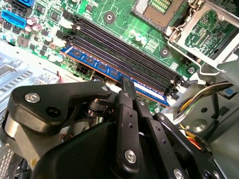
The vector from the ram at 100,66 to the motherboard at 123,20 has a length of 5.5 centimetres.
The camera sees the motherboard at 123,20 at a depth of 15.9 centimetres.
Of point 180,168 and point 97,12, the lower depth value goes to point 180,168.
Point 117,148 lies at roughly 6.4 centimetres from the camera.
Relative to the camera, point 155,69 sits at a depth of 18.2 centimetres.
